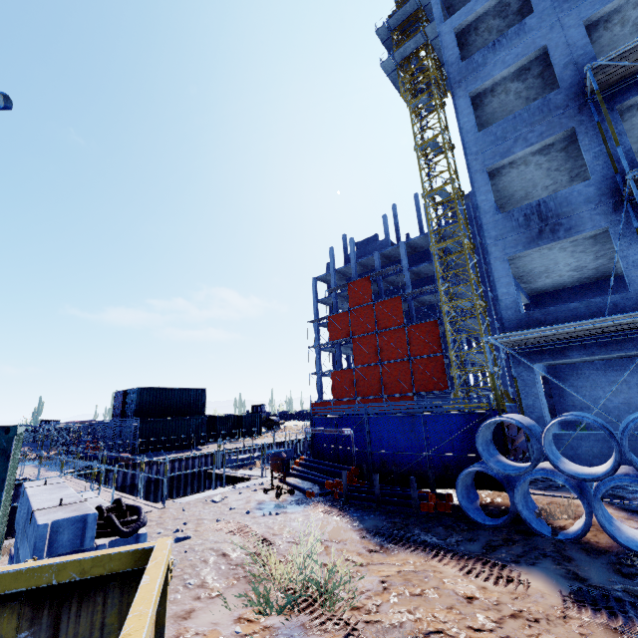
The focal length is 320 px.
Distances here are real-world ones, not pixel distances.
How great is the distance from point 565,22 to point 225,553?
20066 mm

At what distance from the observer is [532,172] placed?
558 inches

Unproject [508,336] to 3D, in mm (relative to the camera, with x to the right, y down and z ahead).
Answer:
(5390, 495, 9055)

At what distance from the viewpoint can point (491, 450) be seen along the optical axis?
7777mm

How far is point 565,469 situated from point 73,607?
26.0 ft

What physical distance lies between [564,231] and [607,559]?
31.6ft

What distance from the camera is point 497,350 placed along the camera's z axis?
36.6m

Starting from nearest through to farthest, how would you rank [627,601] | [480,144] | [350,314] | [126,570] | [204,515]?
[126,570] → [627,601] → [204,515] → [480,144] → [350,314]

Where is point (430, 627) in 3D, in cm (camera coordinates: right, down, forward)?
(138, 383, 396)

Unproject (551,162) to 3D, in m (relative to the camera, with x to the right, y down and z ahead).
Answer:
(9.95, -6.67, 13.63)

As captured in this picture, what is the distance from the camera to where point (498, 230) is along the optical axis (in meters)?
12.3

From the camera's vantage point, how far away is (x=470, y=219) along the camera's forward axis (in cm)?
4138

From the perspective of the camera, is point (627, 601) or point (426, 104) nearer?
point (627, 601)

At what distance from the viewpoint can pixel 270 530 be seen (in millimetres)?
7340

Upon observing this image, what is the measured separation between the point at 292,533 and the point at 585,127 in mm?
15566

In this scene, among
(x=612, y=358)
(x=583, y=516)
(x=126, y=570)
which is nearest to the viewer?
(x=126, y=570)

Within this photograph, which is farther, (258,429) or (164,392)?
(258,429)

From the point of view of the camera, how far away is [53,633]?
221 cm

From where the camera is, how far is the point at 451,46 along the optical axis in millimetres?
15141

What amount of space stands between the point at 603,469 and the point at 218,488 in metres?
11.3

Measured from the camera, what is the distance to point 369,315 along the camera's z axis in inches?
1651

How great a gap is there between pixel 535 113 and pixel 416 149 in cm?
1794

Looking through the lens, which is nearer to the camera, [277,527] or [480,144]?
[277,527]
